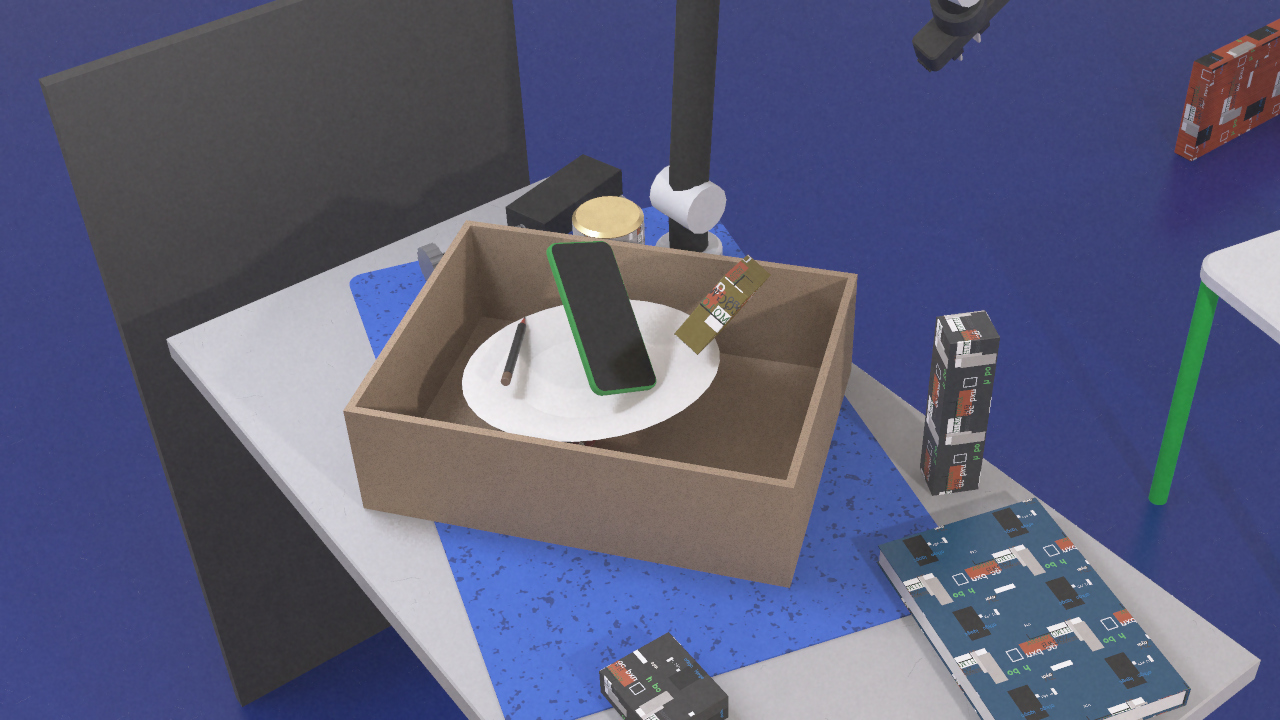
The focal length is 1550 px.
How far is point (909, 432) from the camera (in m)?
1.487
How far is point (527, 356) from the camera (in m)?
1.493
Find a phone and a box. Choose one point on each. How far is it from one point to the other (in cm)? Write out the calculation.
Phone: at (601, 317), depth: about 141.9 cm
Box: at (722, 304), depth: about 139.4 cm
Difference in the image plane: about 11.0 cm
Depth difference = 141.9 - 139.4 = 2.5 cm
Straight-line distance = sqrt(difference in the image plane^2 + depth difference^2) = sqrt(11.0^2 + 2.5^2) = 11.3 cm
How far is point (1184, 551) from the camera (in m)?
2.372
